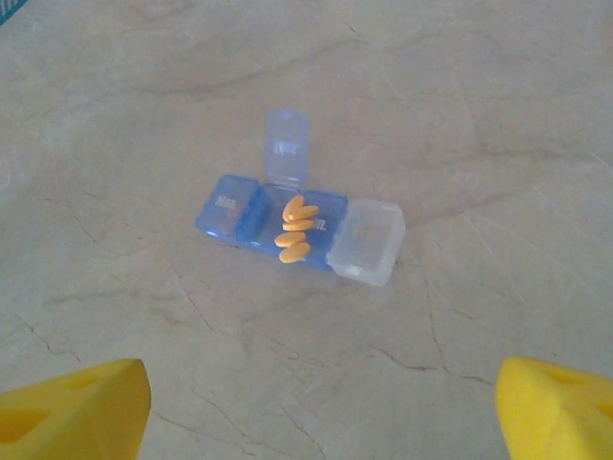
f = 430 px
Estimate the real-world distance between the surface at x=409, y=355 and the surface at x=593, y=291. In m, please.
0.084
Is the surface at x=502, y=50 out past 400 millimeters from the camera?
no
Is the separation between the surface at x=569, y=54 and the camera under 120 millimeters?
no
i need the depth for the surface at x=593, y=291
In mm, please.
184
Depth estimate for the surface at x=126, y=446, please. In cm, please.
8.6
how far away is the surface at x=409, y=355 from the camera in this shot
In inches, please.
7.8
